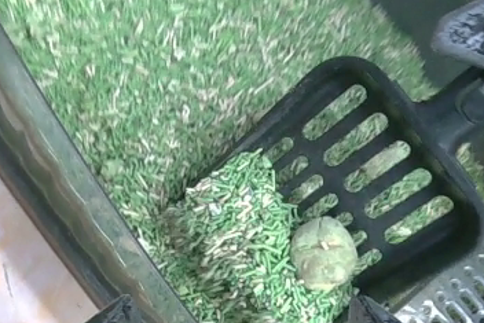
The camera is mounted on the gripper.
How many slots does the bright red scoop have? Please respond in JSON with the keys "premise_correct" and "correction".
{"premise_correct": false, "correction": "The slotted scoop is black, not bright red."}
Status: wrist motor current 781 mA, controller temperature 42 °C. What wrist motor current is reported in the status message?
The reported wrist motor current is 781 mA.
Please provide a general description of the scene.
A dark slotted implement rests in a container filled with loose green and whitish pellets. A pale, rounded clump lies at its edge beside a heap of the pellets. Part of a light-coloured surface is visible outside the container.
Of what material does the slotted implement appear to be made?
Black plastic
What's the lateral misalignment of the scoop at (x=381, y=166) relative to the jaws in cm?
right: 5.8 centimeters
